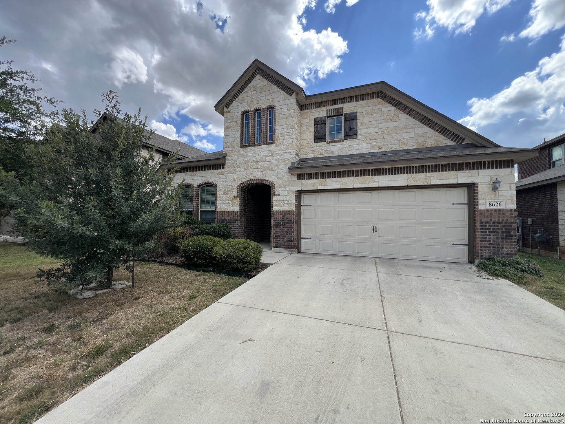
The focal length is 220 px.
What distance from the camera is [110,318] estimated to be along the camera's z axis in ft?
11.6

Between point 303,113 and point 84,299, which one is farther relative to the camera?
point 303,113

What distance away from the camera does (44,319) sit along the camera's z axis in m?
3.53

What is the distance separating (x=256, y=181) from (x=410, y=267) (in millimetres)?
6356

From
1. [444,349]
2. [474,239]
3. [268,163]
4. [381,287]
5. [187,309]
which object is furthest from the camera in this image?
[268,163]

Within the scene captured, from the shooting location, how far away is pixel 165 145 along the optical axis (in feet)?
50.2

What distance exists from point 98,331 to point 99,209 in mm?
2052

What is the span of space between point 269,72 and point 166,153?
8.58 meters

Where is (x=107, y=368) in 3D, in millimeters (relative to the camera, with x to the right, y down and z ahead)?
(-1871, 1674, 2383)

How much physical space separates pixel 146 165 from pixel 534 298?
8.09 metres

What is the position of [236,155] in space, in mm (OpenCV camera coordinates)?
(-2053, -2504, 9852)

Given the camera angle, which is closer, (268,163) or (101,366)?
(101,366)

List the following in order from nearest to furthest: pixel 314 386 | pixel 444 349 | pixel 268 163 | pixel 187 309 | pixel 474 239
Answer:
1. pixel 314 386
2. pixel 444 349
3. pixel 187 309
4. pixel 474 239
5. pixel 268 163

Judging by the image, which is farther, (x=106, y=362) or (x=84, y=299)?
(x=84, y=299)

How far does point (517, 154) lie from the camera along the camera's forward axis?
623 centimetres

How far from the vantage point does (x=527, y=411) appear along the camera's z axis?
6.18 feet

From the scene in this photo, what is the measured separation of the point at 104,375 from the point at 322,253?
699cm

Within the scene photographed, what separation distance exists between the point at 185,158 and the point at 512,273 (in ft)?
50.9

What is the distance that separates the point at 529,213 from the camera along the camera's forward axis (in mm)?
10359

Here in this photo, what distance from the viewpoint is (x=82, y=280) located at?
13.8 feet

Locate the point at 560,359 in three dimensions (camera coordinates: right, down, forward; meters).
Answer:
(3.16, 1.67, 2.54)

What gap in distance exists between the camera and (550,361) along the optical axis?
8.19 ft

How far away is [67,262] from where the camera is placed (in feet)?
14.4
